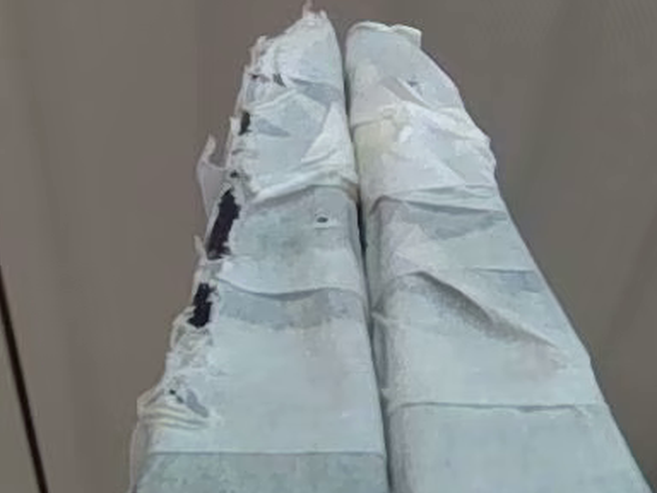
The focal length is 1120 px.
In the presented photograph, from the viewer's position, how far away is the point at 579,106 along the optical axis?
0.402 meters

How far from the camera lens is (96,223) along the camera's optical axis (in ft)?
1.451

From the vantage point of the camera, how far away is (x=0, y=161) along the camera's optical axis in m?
0.411

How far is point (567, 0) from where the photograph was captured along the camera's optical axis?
36.4 centimetres

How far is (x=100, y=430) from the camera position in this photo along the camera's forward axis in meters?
0.567

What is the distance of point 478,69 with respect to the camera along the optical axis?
381mm

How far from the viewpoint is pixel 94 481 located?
613mm

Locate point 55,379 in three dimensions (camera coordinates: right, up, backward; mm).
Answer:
(-130, -62, -530)

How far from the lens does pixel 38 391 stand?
53.7cm

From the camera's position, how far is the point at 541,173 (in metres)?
0.427
